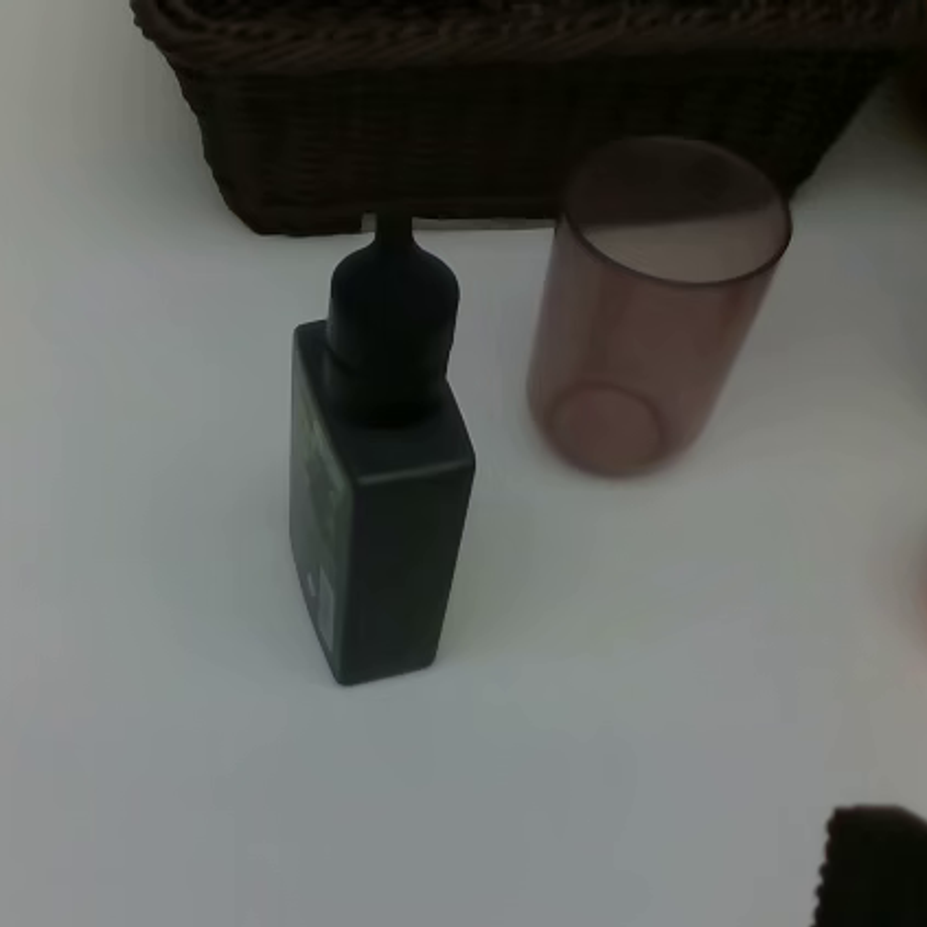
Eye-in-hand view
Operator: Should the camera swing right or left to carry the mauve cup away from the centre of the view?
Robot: left
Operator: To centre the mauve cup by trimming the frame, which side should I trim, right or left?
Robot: left
